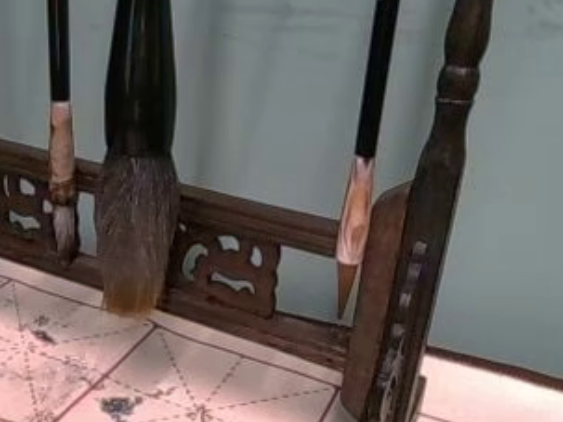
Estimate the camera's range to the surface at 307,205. I'd say 397 millimetres.
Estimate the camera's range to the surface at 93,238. I'd say 345 millimetres.
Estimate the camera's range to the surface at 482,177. I'd say 366 millimetres.
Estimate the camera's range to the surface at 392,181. I'd say 377 millimetres.
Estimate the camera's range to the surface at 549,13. I'd say 335 millimetres.
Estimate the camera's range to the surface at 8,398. I'd say 317 millimetres.
